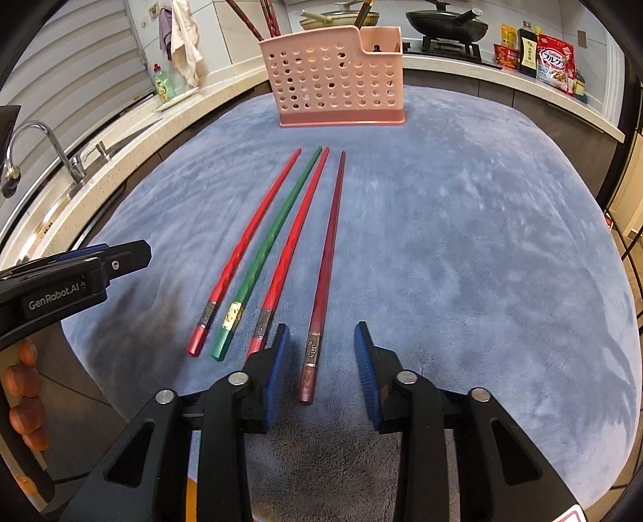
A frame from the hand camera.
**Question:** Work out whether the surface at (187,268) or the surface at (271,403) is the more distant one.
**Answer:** The surface at (187,268)

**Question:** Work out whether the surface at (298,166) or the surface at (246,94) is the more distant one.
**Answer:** The surface at (246,94)

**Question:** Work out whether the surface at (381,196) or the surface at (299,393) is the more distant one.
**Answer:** The surface at (381,196)

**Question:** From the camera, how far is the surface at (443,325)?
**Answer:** ~13.0 cm

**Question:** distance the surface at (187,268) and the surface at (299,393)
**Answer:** ~14.0 cm

